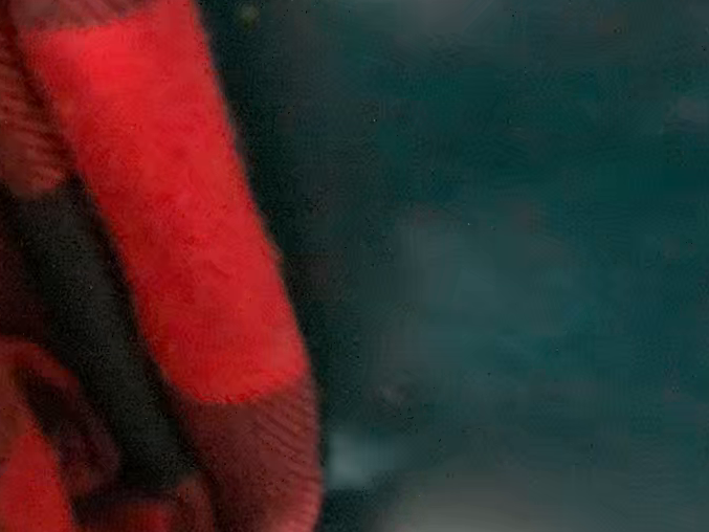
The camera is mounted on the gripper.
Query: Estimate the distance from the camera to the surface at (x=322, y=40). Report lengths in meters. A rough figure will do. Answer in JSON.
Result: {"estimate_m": 0.05}
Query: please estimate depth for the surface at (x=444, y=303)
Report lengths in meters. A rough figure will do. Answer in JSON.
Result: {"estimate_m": 0.07}
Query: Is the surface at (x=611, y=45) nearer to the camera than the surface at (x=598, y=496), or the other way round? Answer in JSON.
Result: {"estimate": "surface at (x=611, y=45)"}
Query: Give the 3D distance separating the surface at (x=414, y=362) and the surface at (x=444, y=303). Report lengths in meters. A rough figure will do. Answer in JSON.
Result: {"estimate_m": 0.01}
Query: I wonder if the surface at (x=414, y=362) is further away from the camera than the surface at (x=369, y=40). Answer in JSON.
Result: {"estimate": true}
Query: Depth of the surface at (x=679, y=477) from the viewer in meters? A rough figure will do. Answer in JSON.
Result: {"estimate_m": 0.07}
